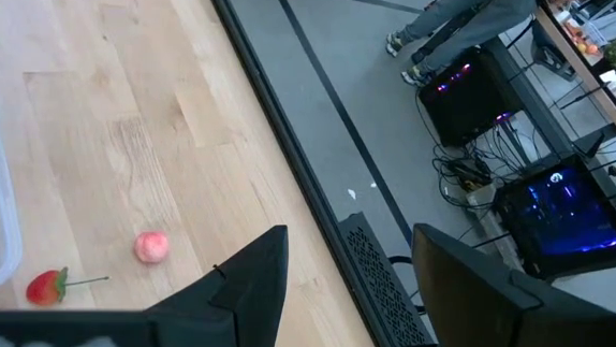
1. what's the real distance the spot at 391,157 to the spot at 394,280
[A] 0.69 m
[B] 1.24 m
B
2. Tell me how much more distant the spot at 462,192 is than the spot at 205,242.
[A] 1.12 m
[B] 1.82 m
B
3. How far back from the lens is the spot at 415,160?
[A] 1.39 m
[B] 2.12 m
B
